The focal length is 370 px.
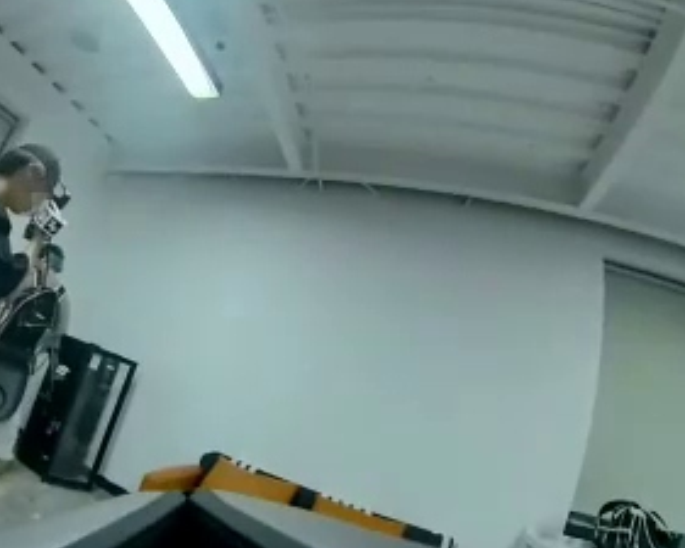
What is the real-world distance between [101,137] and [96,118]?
0.793ft

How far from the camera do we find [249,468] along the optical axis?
1.920 meters

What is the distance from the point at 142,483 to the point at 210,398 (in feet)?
2.571

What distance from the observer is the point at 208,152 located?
278.3 centimetres

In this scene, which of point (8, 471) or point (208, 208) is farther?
point (208, 208)

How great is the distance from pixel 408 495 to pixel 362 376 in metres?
0.713

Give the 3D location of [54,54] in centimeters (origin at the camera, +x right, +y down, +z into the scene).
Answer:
(-177.7, -160.2, 181.3)

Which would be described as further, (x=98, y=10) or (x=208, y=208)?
(x=208, y=208)

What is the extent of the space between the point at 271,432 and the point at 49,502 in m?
1.433

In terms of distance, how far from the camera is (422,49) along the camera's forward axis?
1.764 m

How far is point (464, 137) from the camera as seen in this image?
2257 mm

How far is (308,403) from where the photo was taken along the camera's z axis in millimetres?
2138

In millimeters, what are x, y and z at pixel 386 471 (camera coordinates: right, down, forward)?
(298, 1069, 1975)

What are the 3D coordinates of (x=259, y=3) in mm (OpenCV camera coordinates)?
(-291, -1296, 1567)

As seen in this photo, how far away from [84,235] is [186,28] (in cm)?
218.5

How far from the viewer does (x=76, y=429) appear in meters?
1.828

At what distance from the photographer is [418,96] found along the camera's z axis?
2.045 meters

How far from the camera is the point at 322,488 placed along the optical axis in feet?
6.395

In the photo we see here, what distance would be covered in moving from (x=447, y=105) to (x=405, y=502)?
213.1 cm

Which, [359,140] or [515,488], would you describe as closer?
[515,488]

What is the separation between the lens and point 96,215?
9.125ft
